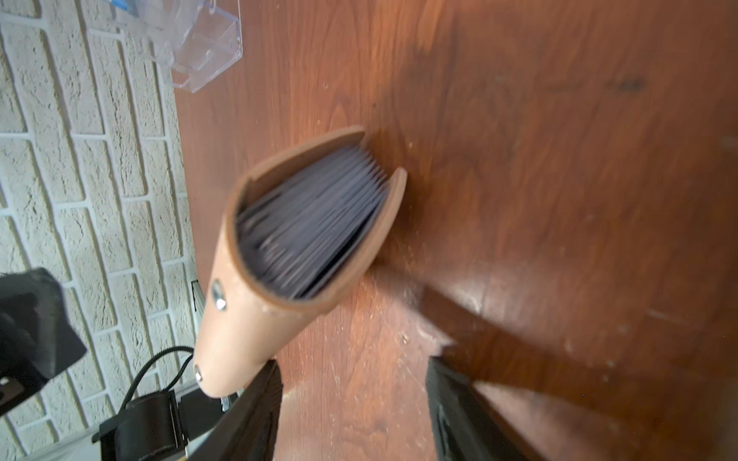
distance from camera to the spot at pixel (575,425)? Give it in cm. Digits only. 6.2
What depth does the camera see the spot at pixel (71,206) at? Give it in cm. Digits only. 47.1
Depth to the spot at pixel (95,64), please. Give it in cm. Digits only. 44.6
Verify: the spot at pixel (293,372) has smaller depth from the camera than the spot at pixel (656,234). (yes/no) no
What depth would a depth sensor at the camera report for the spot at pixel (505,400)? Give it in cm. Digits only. 7.5
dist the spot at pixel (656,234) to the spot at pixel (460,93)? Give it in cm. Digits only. 5.0
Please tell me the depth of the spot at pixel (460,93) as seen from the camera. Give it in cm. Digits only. 7.1
